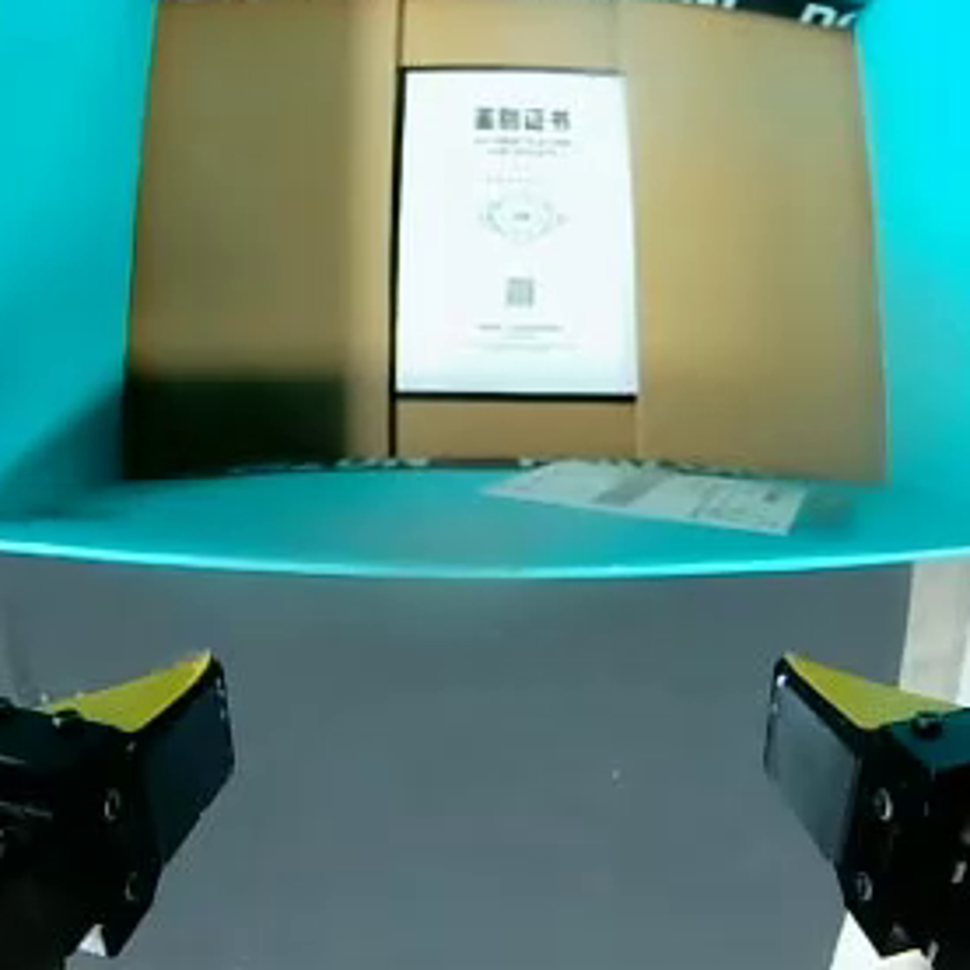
distant one of the white printed sheet, the teal shoebox: the white printed sheet
the white printed sheet width, estimated: 4.5 inches
